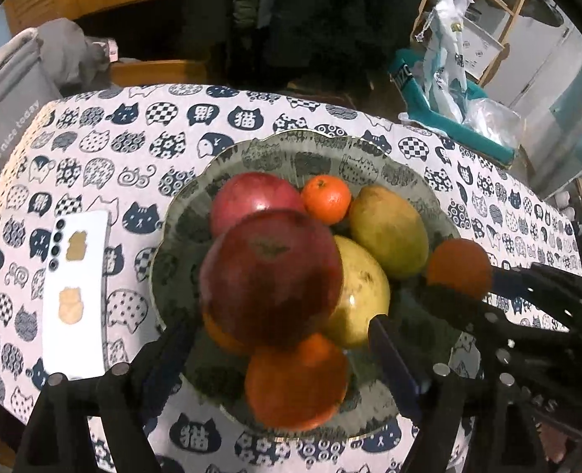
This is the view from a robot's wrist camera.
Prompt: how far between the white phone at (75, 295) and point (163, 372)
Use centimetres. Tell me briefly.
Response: Going straight from the white phone at (75, 295) to point (163, 372) covers 17.0 cm.

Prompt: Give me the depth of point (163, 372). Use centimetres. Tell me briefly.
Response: Point (163, 372) is at a depth of 7.0 cm.

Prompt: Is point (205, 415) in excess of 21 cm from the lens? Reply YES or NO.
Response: NO

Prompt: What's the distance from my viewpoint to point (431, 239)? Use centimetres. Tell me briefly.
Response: The estimated depth of point (431, 239) from the camera is 20.6 cm.

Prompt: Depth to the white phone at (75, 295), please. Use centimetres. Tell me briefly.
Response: From the lens, the white phone at (75, 295) is about 16.0 cm away.

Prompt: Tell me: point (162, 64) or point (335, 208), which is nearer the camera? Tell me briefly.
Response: Measured from the camera, the closer of point (162, 64) and point (335, 208) is point (335, 208).

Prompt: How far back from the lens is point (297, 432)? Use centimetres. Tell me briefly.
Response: Measured from the camera, point (297, 432) is 12.6 cm away.

